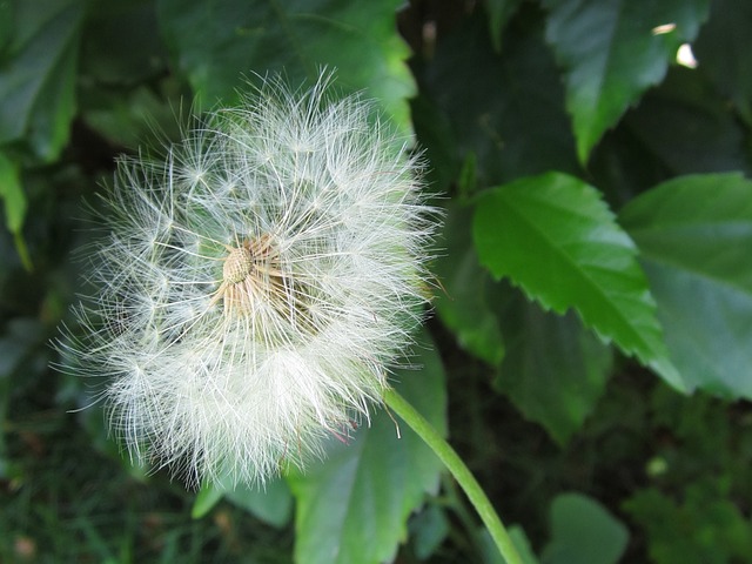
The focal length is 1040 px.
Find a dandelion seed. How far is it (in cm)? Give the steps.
Position in the image: (256, 286)
Opposite edges: (150, 462), (366, 102)
Apparent size = √((366 − 150)² + (462 − 102)²) = 420 px
Actual size ≈ 6.5 cm
Depth = focal length × actual size ÷ apparent size = 1040 × 6.5 ÷ 420 = 16.1 cm
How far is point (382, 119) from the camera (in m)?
0.167
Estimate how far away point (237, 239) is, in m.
0.160
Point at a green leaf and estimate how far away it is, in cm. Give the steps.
Position in the image: (572, 260)
Opposite edges: (492, 189), (683, 384)
Apparent size = √((683 − 492)² + (384 − 189)²) = 273 px
Actual size ≈ 4.7 cm
Depth = focal length × actual size ÷ apparent size = 1040 × 4.7 ÷ 273 = 17.9 cm
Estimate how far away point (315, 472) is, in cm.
20.3
